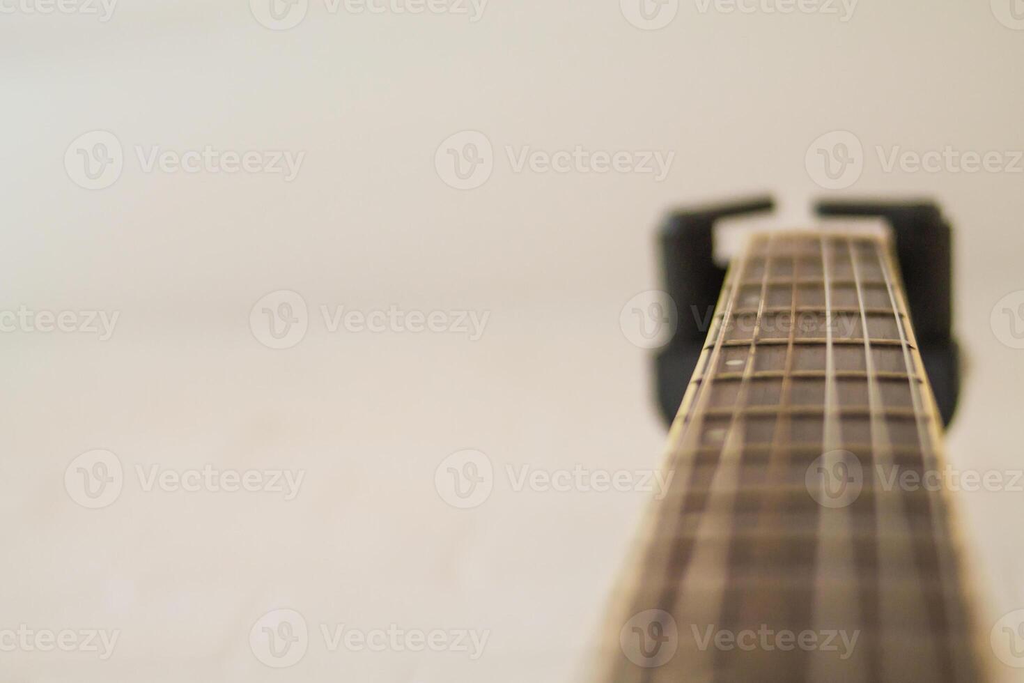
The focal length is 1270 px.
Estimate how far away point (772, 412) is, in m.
0.281
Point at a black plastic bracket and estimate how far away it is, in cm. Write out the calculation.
Pixel: (708, 279)
Edge pixels: (666, 291), (950, 285)
Size in pixels = √((950 - 666)² + (291 - 285)²) = 284 px
Real size ≈ 8.5 cm
Distance from the camera = focal length · real size / size in pixels = 1270 · 8.5 / 284 = 38.0 cm
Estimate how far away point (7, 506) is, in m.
0.528
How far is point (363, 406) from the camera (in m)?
0.590
